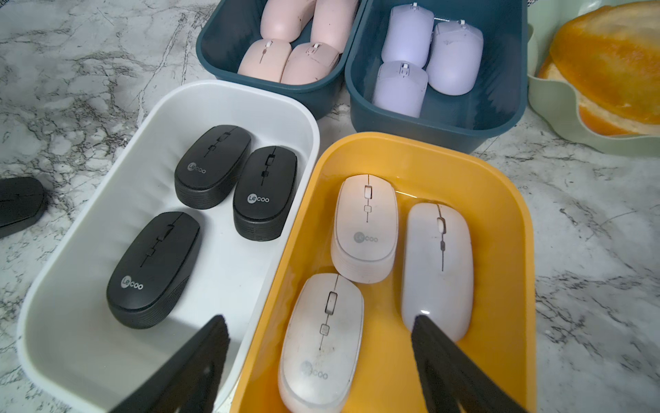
<question>To centre the black mouse seen at x=147, y=281 in a zoomed-in view, which direction should the view window pan, right or left?</question>
<answer>left</answer>
<question>When packing items in order from the camera's right side to its left side, would the gripper be packed before the black mouse seen at x=147, y=281?</question>
<answer>yes</answer>
